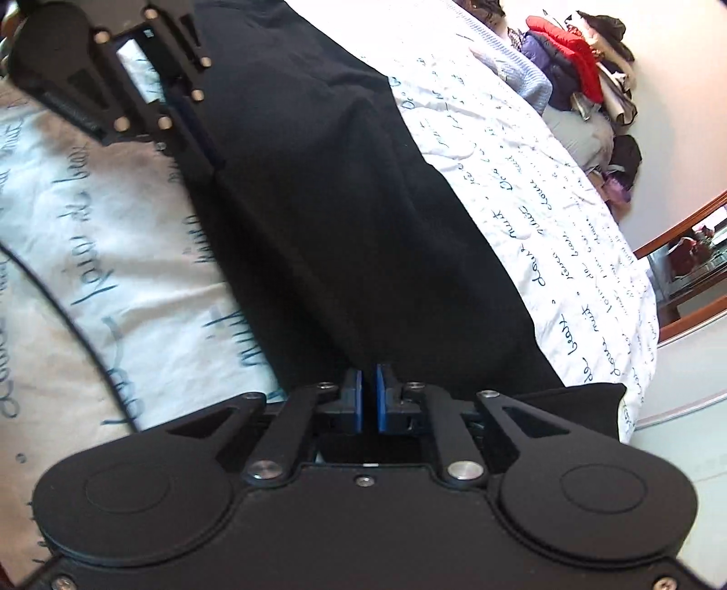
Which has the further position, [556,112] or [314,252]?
[556,112]

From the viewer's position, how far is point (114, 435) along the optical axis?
101mm

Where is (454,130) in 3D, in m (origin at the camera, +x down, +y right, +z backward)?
(-0.195, 0.103, -0.356)

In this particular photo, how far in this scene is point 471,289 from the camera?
0.21m

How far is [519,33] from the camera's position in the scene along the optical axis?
1.47 m

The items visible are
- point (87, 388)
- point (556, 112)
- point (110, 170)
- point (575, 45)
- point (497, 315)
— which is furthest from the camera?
point (556, 112)

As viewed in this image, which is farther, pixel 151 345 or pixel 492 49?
pixel 492 49

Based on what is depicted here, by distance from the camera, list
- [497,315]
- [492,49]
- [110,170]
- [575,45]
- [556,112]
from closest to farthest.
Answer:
[110,170] → [497,315] → [492,49] → [575,45] → [556,112]

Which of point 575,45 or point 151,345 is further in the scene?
point 575,45

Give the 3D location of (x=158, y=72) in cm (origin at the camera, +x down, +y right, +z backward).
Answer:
(-12.6, -11.7, -13.2)

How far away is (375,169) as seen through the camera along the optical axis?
0.23 m

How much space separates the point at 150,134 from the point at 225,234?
0.07 meters

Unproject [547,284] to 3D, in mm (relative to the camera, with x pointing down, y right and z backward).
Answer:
(-10, 172, -290)

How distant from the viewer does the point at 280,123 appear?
0.22 m

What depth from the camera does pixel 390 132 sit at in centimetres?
27.1

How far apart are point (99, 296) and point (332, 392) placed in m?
0.12

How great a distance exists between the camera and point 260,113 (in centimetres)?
21.8

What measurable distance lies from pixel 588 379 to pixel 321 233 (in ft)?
0.86

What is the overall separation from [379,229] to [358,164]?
0.06 meters

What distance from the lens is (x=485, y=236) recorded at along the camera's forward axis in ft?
0.91

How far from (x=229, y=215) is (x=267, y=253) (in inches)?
1.30

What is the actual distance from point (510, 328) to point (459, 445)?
171mm

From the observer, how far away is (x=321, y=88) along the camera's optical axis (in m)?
0.26
